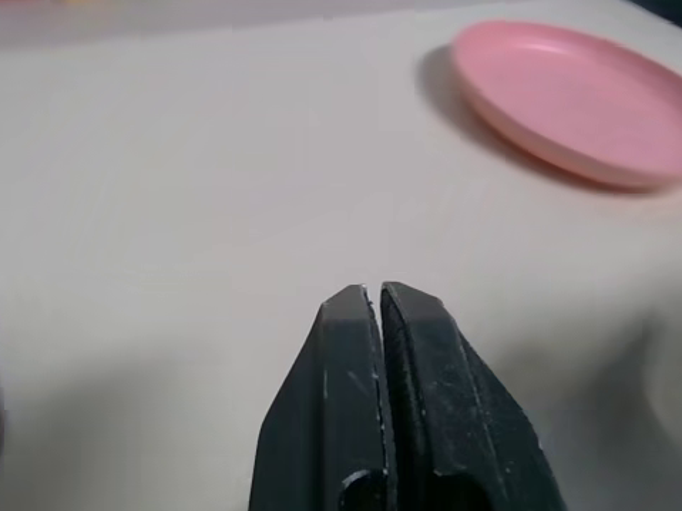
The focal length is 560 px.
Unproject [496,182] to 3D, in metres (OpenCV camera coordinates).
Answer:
(0.084, -0.040, 0.310)

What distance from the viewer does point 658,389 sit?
8.88 inches

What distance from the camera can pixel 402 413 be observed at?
6.8cm

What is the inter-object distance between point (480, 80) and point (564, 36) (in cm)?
11.1

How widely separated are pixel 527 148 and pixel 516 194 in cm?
3.3

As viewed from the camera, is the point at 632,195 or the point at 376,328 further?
the point at 632,195

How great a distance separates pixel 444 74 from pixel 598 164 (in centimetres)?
13.2

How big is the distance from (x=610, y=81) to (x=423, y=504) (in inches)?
17.36

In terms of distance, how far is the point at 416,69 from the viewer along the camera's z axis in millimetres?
391

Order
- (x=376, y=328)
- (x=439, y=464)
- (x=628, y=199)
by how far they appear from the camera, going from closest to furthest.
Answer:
(x=439, y=464) → (x=376, y=328) → (x=628, y=199)

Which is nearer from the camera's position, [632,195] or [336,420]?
[336,420]

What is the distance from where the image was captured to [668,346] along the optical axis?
0.245m

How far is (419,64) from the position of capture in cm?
39.5

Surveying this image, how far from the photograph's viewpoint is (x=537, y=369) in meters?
0.220

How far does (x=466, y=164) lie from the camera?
317 mm

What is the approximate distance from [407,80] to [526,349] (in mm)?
217

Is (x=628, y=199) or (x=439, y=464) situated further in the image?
(x=628, y=199)

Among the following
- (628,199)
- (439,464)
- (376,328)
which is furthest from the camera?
(628,199)

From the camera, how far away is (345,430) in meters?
0.063

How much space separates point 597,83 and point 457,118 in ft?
0.475

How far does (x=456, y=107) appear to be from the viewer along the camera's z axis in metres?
0.361

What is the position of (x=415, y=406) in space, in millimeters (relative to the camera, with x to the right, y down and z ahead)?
(9, 18, 66)

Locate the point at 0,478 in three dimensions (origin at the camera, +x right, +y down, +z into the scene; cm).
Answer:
(-9.4, 6.2, 15.2)
